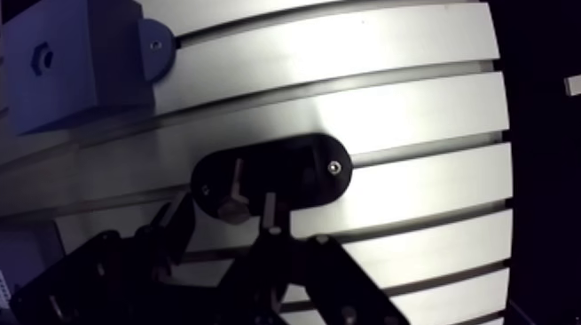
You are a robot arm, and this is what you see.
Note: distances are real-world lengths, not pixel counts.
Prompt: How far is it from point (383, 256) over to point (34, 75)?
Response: 25.2 cm

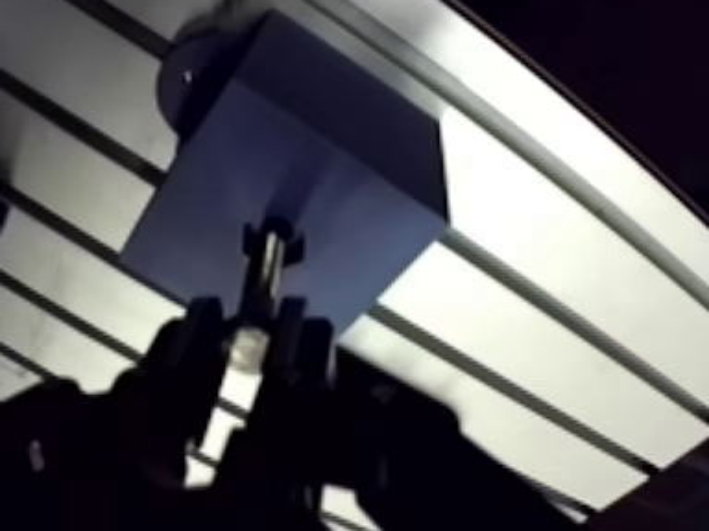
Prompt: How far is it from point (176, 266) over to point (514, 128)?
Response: 13.8 cm

